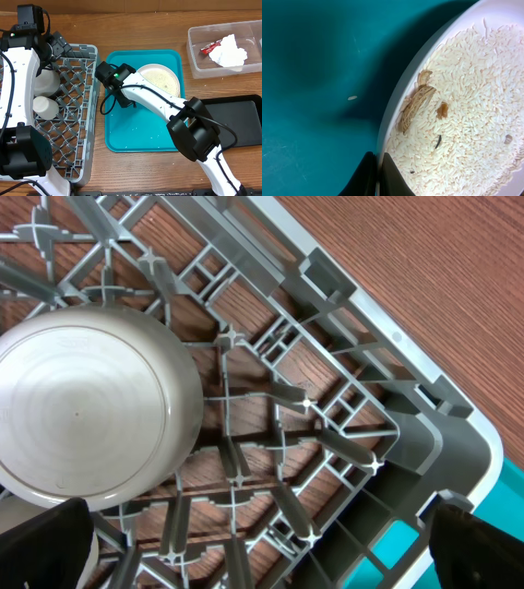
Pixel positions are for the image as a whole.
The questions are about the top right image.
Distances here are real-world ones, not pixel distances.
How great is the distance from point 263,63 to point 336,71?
1.57 inches

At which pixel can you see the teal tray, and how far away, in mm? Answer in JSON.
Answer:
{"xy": [285, 81], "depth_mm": 98}

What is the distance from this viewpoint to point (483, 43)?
0.122 meters

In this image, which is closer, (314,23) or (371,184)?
(371,184)

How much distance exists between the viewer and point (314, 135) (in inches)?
4.49

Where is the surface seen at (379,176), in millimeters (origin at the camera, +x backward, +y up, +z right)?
(-79, -35, -6)

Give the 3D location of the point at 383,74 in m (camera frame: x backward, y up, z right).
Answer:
(-0.121, 0.016, -0.007)

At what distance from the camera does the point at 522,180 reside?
17.5cm

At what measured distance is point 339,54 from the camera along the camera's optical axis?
0.350 feet

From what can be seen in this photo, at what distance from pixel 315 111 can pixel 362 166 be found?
0.181ft

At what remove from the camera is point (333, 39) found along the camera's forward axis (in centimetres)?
10.3

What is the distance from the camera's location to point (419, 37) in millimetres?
125

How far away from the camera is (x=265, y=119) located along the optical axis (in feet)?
0.324

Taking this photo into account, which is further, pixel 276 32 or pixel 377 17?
pixel 377 17

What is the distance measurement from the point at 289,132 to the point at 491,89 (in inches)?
5.68

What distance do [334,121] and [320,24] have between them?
0.202ft

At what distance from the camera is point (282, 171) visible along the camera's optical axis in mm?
112

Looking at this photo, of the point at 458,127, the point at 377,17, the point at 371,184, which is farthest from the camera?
the point at 458,127
